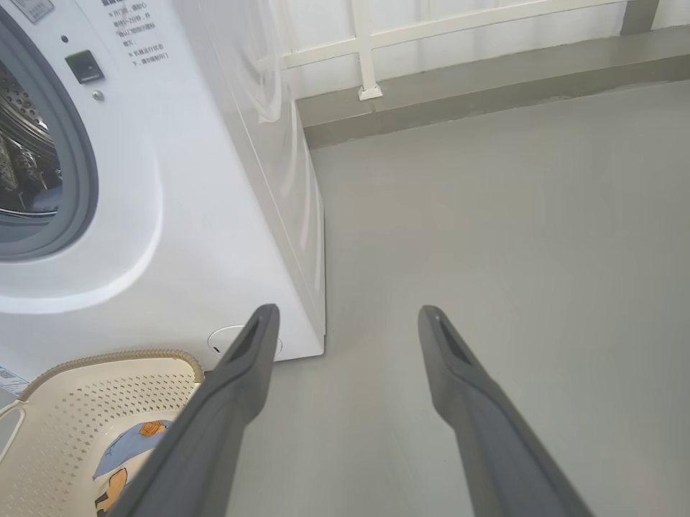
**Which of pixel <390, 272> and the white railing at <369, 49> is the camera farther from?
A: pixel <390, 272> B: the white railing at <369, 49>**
B: the white railing at <369, 49>

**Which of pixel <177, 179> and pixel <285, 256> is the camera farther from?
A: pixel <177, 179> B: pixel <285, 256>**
B: pixel <285, 256>

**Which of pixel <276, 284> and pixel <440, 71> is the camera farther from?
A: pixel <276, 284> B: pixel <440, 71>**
B: pixel <440, 71>

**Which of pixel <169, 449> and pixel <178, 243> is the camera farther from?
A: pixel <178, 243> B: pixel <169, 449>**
A: pixel <178, 243>

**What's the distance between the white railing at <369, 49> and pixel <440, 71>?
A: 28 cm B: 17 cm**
A: 28 cm

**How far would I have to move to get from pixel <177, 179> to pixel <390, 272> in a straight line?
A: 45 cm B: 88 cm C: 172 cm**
A: 45 cm

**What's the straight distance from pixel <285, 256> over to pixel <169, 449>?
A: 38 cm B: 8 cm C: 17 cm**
A: 38 cm

